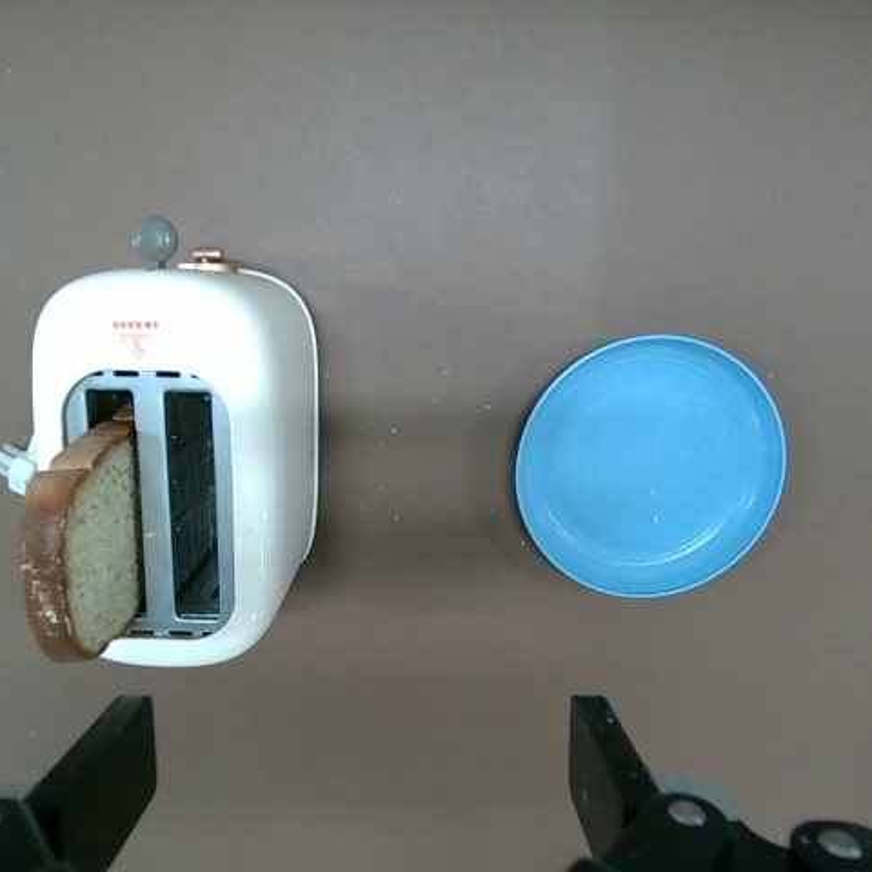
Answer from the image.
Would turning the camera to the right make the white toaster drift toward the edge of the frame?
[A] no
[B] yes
[B]
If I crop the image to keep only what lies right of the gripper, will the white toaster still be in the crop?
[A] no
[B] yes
[A]
